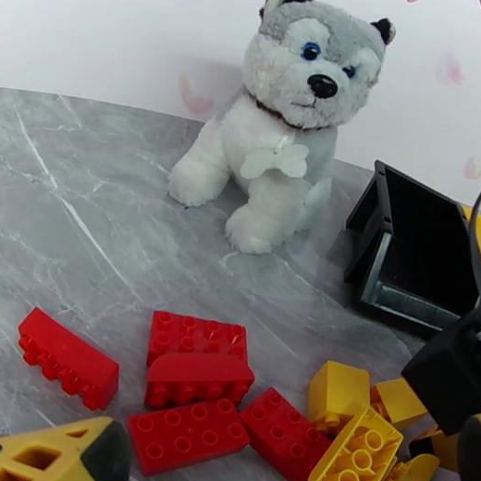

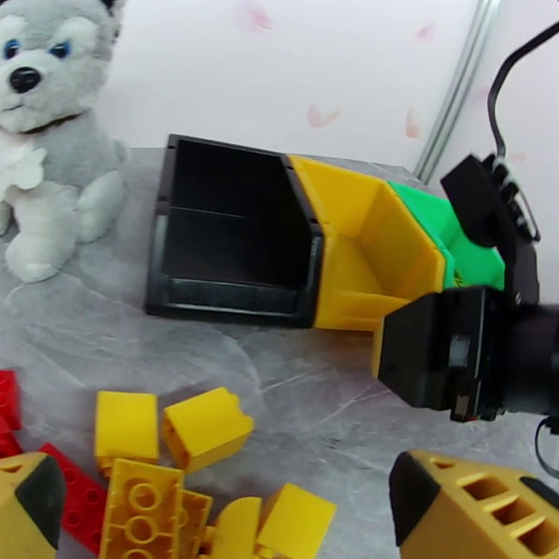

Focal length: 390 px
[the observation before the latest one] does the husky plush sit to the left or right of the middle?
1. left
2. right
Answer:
2.
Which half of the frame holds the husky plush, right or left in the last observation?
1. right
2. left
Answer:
2.
